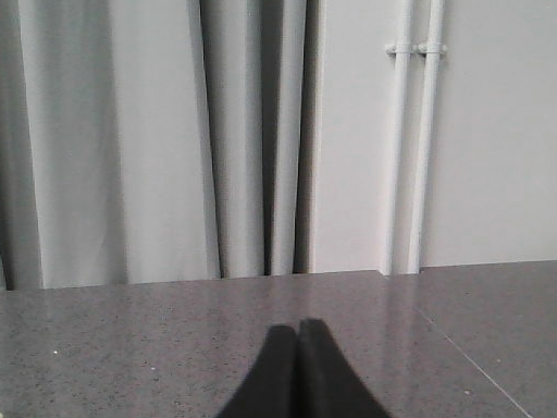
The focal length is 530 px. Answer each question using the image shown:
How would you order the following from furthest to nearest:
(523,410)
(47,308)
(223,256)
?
(223,256)
(47,308)
(523,410)

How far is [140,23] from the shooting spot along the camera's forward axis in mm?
721

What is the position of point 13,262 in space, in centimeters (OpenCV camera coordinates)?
(-37.8, 7.7, 78.5)

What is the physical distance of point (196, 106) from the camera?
0.750 metres

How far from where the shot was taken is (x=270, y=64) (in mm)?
784

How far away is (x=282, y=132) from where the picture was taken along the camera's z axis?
79.8cm

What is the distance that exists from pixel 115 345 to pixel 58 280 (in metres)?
0.216

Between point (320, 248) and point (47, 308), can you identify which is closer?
point (47, 308)

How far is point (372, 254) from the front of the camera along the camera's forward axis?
878 millimetres

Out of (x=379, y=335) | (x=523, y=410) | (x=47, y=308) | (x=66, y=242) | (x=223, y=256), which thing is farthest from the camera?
(x=223, y=256)

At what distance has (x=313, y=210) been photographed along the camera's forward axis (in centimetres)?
84.4

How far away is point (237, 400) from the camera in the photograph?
8.3 cm

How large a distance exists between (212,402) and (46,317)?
29.4 centimetres

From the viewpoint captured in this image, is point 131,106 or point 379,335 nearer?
point 379,335

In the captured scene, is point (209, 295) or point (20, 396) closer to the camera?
point (20, 396)

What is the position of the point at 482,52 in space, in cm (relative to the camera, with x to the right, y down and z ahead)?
(31.6, -24.2, 82.1)

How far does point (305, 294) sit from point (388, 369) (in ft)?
0.720

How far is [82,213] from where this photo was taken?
0.778 meters

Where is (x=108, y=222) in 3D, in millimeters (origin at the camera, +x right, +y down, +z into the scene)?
(-248, 20, 792)

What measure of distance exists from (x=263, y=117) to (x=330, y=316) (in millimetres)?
310

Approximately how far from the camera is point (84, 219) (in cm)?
78.0

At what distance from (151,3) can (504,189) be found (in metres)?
0.626

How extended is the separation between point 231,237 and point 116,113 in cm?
24.3
